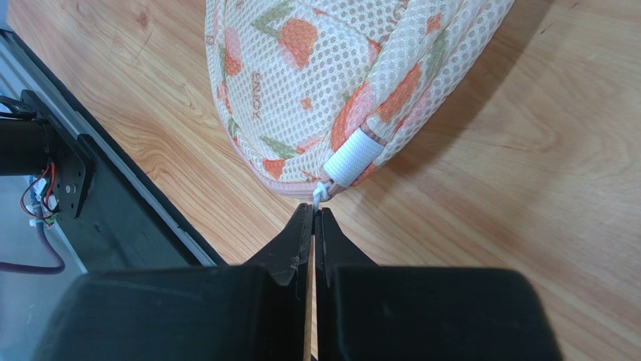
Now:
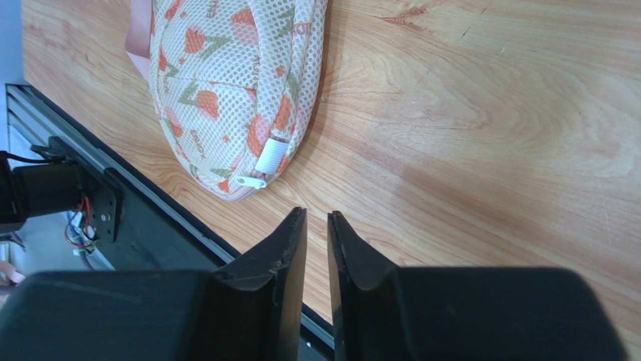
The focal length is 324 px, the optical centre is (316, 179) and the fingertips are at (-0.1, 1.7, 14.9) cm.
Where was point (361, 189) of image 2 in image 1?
[377, 204]
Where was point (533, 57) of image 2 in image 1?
[633, 71]
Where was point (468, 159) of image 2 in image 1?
[521, 188]
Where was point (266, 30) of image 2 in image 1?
out of view
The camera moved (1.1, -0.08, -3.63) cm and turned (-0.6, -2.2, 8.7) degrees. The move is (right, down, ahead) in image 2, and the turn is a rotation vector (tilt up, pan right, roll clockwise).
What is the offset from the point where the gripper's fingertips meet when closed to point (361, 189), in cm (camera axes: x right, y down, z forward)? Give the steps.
Same point in image 1: (377, 204)
Lens distortion: small
With the camera's turn undone = (377, 204) rotated by (0.6, 2.2, -8.7) degrees = (393, 190)
Disparity in x = 393 - 361 = 32 px
Pixels from centre = 393 - 316 = 77 px
Depth = (focal length · move right - pixels from centre · move ahead) / disparity = (324 · 1.1 - 77 · (-3.63)) / 32 = (356.4 - (-279.51)) / 32 = 635.91 / 32 = 19.9 cm
Right of the camera = (x - centre x) · depth / focal length = (361 - 316) · 19.9 / 324 = 2.8 cm
Down from the camera = (y - centre y) · depth / focal length = (189 - 179) · 19.9 / 324 = 0.6 cm
Offset = (right, down, depth) - fingertips = (2.8, 0.6, 19.9) - (-0.1, 1.7, 14.9) = (2.9, -1.1, 5.0) cm
Is that point where the fingertips would close? no
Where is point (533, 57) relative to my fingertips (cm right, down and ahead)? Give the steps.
Same point in image 1: (633, 71)
Lens distortion: small
With the camera's turn undone = (633, 71) rotated by (0.6, 2.2, -8.7) degrees = (638, 13)
Disparity in x = 638 - 533 = 105 px
Pixels from centre = 638 - 316 = 322 px
Depth = (focal length · move right - pixels from centre · move ahead) / disparity = (324 · 1.1 - 322 · (-3.63)) / 105 = (356.4 - (-1168.86)) / 105 = 1525.26 / 105 = 14.5 cm
Right of the camera ≈ 9.8 cm
Down from the camera ≈ -5.6 cm
Offset = (right, down, depth) - fingertips = (9.8, -5.6, 14.5) - (-0.1, 1.7, 14.9) = (9.9, -7.3, -0.4) cm
Is that point where the fingertips would close? no
